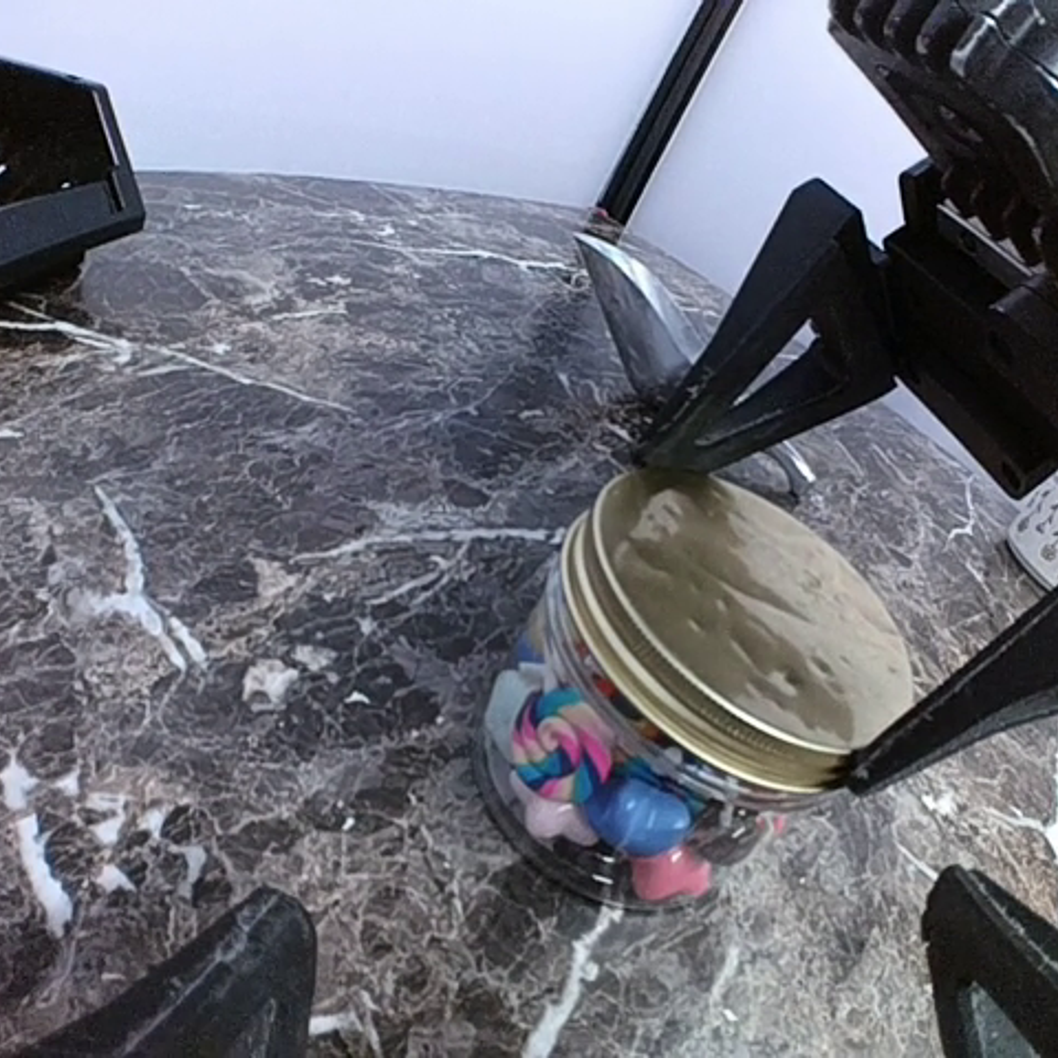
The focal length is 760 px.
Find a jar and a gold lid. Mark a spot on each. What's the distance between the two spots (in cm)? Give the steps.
Jar: at (695, 682), depth ≈ 12.8 cm
Gold lid: at (735, 627), depth ≈ 14.5 cm
Offset across the image ≈ 1.2 cm
Depth offset = 14.5 - 12.8 = 1.7 cm
Straight-line distance = √(offset across the image² + depth offset²) = √(1.2² + 1.7²) = 2.1 cm
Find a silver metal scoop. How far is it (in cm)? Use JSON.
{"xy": [660, 347], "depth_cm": 36.3}
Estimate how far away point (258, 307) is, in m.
0.301
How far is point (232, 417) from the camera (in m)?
0.237
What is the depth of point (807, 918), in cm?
18.0
